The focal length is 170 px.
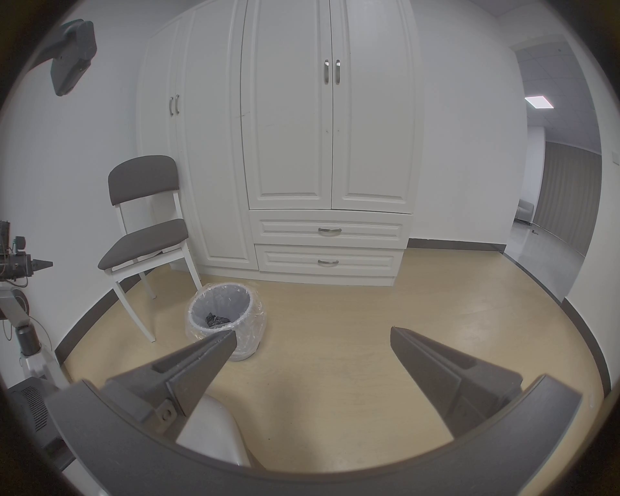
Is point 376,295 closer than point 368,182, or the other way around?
point 368,182

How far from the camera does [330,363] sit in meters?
0.55

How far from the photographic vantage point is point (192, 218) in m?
0.85

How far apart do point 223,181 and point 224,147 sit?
167 mm

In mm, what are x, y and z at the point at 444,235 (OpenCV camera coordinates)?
(1246, -117, 1291)

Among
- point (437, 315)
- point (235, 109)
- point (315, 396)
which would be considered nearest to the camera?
point (315, 396)

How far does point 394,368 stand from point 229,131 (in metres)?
1.20

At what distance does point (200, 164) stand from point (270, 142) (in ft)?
1.29

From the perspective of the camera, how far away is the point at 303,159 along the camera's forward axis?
0.66 metres

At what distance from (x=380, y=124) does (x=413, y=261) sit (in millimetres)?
1028

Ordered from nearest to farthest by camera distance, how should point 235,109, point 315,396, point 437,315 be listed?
point 315,396 < point 235,109 < point 437,315

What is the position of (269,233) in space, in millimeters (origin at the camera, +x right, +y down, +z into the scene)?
(-201, -73, 834)

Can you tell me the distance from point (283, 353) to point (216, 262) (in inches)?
27.59

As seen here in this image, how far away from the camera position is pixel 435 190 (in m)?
1.13

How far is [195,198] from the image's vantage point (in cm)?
78.6

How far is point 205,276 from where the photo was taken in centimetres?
103.1

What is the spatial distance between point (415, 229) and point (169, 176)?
70.28 inches

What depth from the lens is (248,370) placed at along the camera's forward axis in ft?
1.70

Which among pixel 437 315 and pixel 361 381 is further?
pixel 437 315

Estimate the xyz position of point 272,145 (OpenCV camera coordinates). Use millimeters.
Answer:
(-160, -443, 645)

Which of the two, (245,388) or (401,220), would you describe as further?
(401,220)

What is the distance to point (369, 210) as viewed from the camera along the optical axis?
0.73 meters

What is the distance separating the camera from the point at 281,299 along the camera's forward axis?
0.87m
